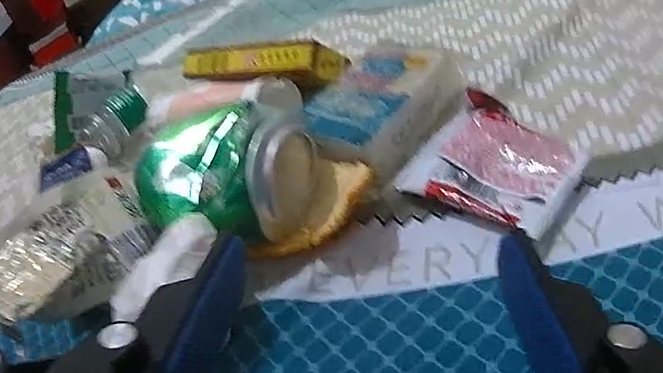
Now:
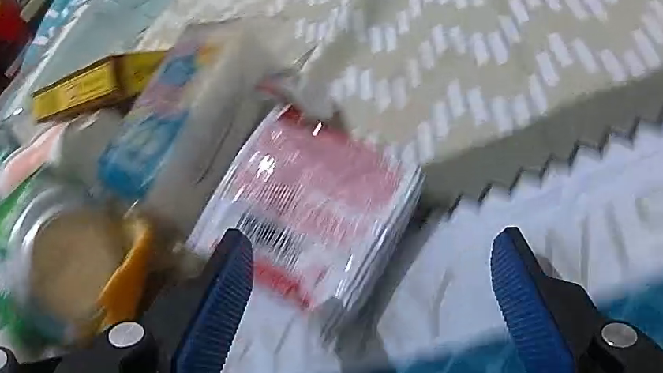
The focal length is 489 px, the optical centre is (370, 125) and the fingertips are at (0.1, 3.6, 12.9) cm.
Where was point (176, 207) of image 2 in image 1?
[380, 158]
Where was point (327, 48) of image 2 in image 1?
[497, 85]
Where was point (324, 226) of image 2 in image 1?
[514, 182]
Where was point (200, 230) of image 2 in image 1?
[405, 177]
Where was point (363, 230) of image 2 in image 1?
[548, 185]
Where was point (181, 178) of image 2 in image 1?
[389, 139]
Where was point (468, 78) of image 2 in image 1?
[599, 120]
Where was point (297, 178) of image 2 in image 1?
[492, 153]
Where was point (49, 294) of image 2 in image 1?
[277, 200]
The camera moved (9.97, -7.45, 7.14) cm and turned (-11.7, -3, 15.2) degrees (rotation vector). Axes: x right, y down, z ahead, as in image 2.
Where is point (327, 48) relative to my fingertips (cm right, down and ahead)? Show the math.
Same point in image 1: (497, 85)
Lens distortion: small
Without the rotation = (497, 85) rotated by (11.7, 3, -15.2) degrees = (501, -57)
Disparity in x = 501 − 327 = 174 px
Pixels from centre = 501 − 370 = 131 px
Depth = (focal length × move right − pixels from centre × move ahead) / disparity = (489 × 9.97 − 131 × 7.14) / 174 = (4875.33 − 935.34) / 174 = 3939.99 / 174 = 22.6 cm
Right of the camera = (x − centre x) × depth / focal length = (327 − 370) × 22.6 / 489 = -2.0 cm
Down from the camera = (y − centre y) × depth / focal length = (48 − 125) × 22.6 / 489 = -3.6 cm
From the fingertips = (right, down, depth) − fingertips = (-2.0, -3.6, 22.6) − (0.1, 3.6, 12.9) = (-2.1, -7.2, 9.7) cm
Between the fingers? no
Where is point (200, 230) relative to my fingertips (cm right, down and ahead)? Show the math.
Same point in image 1: (405, 177)
Lens distortion: small
Without the rotation = (405, 177) rotated by (11.7, 3, -15.2) degrees = (430, 63)
Disparity in x = 430 − 200 = 230 px
Pixels from centre = 430 − 370 = 60 px
Depth = (focal length × move right − pixels from centre × move ahead) / disparity = (489 × 9.97 − 60 × 7.14) / 230 = (4875.33 − 428.4) / 230 = 4446.93 / 230 = 19.3 cm
Right of the camera ≈ -7.1 cm
Down from the camera ≈ 4.4 cm
From the fingertips = (right, down, depth) − fingertips = (-7.1, 4.4, 19.3) − (0.1, 3.6, 12.9) = (-7.2, 0.8, 6.4) cm
Between the fingers? no
